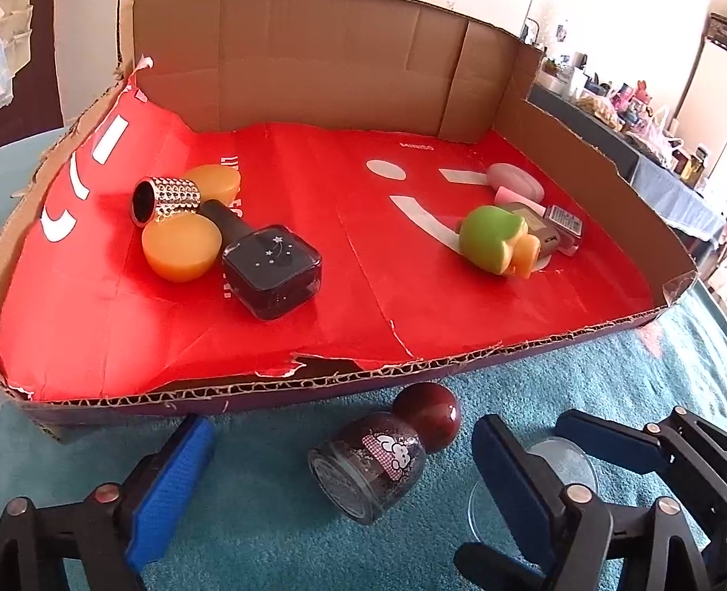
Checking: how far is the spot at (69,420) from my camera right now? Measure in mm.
80
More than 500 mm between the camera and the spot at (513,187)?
no
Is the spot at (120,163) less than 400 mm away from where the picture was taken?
yes
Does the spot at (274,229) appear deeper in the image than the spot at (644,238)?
no
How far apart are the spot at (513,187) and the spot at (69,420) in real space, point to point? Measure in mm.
313
